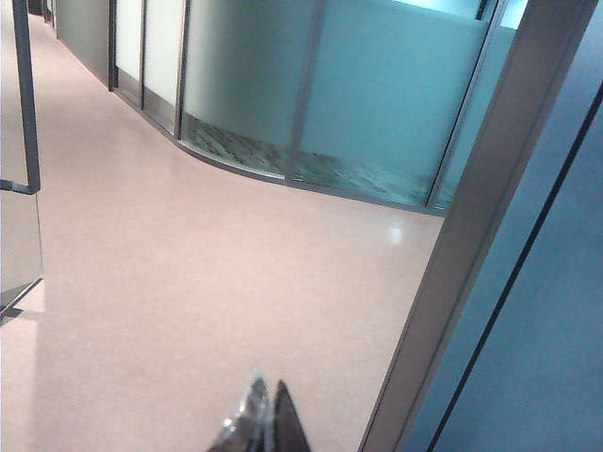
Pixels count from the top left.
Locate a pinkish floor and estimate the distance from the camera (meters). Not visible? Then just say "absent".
column 189, row 283, 1.66 m
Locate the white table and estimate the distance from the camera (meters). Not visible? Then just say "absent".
absent
